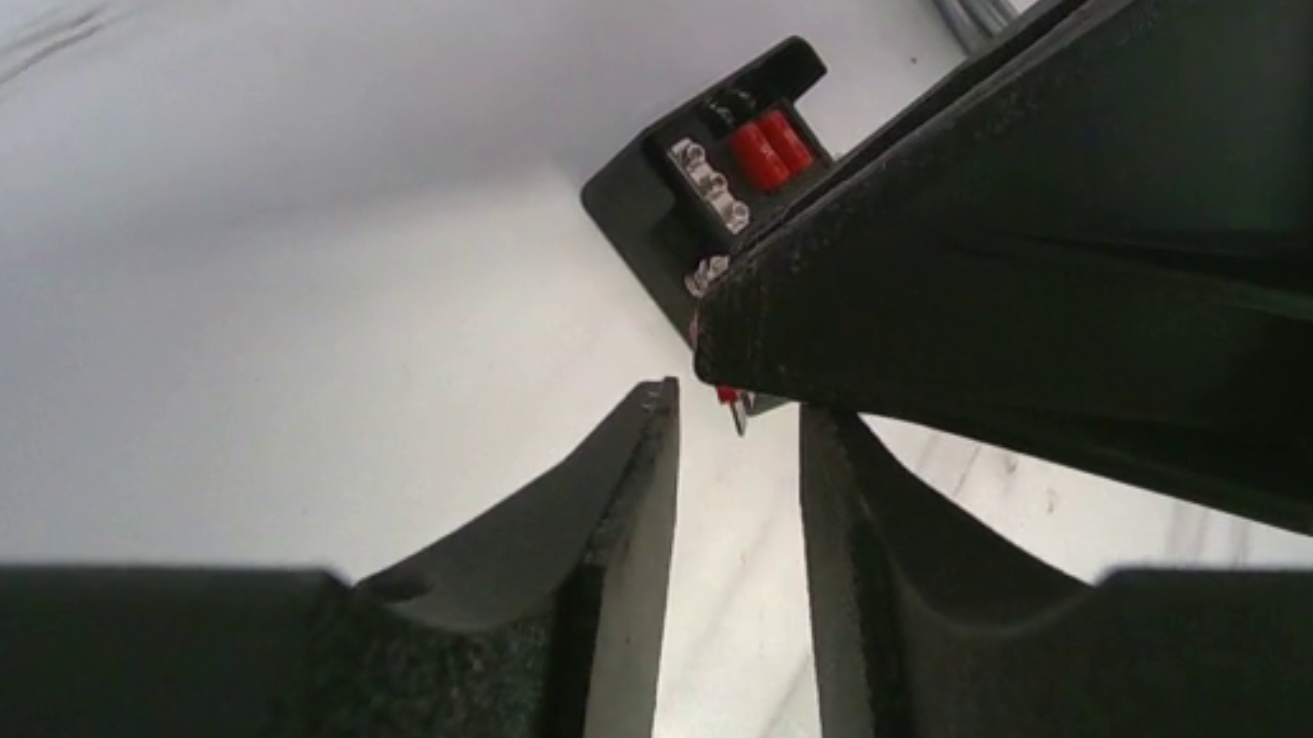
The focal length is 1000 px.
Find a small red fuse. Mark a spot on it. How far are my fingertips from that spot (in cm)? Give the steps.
Where the fingertips would meet: pixel (697, 394), depth ≈ 15.0 cm
Small red fuse: pixel (757, 156), depth ≈ 28.7 cm
Forward = object depth − fingertip depth = 28.7 − 15.0 = 13.7 cm
Right of the fingertips ≈ 1.1 cm
Down from the fingertips ≈ -5.2 cm
Distance = √(forward² + right² + down²) = √(13.7² + 1.1² + (-5.2)²) = 14.7 cm
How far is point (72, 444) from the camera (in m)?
0.19
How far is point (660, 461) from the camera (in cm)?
14.1
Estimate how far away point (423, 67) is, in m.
0.27
